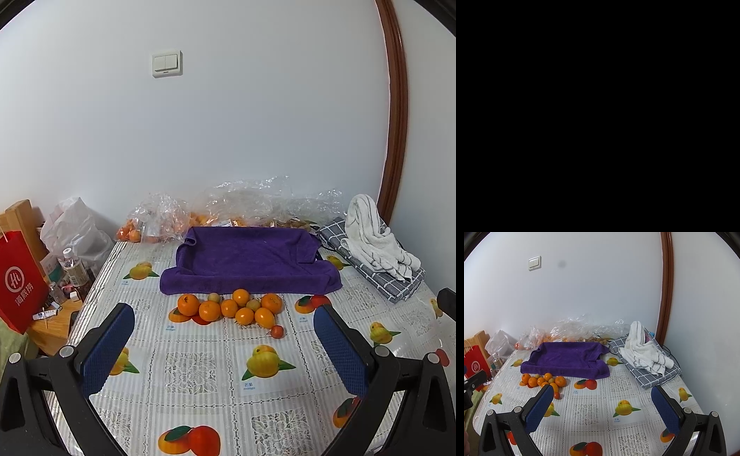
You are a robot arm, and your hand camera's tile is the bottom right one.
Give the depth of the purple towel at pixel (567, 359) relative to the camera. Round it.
51 cm
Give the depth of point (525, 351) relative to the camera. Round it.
57 cm
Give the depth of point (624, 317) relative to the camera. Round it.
68 cm
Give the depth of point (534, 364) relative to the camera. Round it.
45 cm
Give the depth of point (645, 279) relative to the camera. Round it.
57 cm
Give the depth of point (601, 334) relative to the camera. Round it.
59 cm
